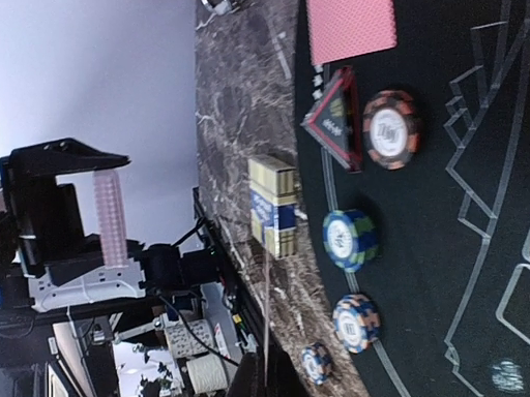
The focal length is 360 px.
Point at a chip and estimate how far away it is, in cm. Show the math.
Position in the image: (392, 125)
Edges: (391, 90), (391, 169)
Size in pixels = 169 - 90 = 79 px
Actual size ≈ 4.3 cm
Depth = focal length * actual size / size in pixels = 360 * 4.3 / 79 = 19.6 cm
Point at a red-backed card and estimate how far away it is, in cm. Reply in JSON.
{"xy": [349, 4], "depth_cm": 20.5}
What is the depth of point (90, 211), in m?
0.709
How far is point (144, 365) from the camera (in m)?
3.355
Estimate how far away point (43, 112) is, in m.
0.575
